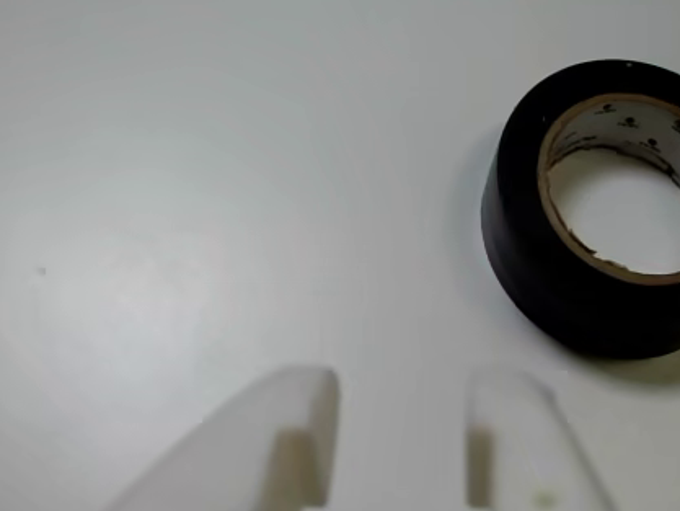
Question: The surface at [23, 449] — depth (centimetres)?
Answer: In camera coordinates, the surface at [23, 449] has a depth of 18.6 cm.

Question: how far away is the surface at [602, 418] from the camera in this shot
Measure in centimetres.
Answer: The depth at the surface at [602, 418] is 16.1 cm.

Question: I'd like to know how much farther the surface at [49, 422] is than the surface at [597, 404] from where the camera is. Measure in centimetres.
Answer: Relative to the camera, the surface at [49, 422] is deeper than the surface at [597, 404] by 2.5 cm.

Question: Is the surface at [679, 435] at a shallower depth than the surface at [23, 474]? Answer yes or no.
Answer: Yes

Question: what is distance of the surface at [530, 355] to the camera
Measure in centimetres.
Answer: From where the picture was taken, the surface at [530, 355] is about 17.3 cm away.

